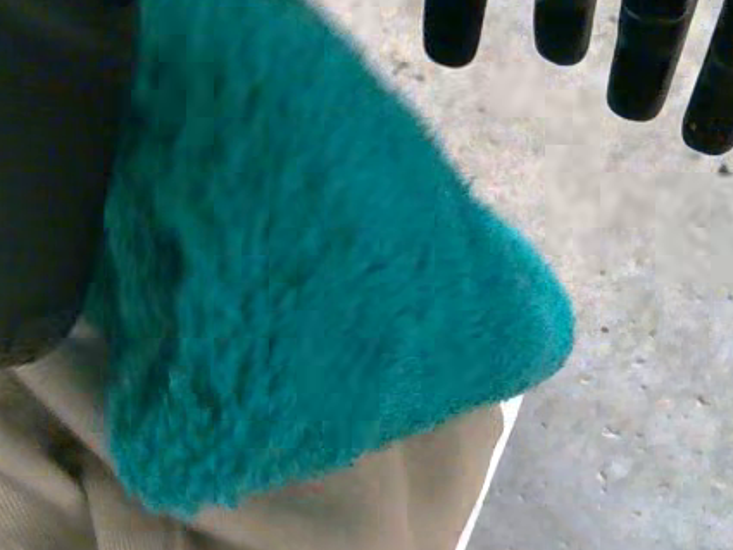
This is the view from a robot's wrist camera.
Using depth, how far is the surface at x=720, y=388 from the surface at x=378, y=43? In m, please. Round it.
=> That's roughly 0.37 metres.
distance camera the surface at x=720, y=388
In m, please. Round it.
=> It's about 0.48 metres away.
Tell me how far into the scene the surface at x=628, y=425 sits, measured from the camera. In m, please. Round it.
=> Around 0.51 metres.
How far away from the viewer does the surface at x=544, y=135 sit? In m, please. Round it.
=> 0.50 metres, roughly.
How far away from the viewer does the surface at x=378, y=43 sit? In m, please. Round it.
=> It's 0.54 metres away.
